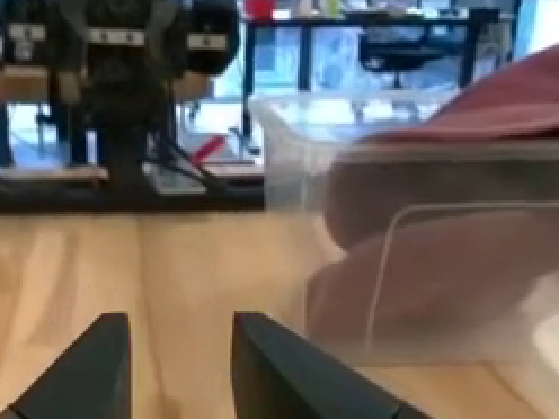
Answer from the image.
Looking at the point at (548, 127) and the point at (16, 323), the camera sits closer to the point at (548, 127).
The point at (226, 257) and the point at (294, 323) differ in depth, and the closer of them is the point at (294, 323).
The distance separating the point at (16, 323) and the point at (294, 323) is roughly 19.9cm.
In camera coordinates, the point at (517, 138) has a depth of 44.1cm.
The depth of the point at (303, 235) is 48.6cm.
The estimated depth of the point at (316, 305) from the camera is 48.0cm.
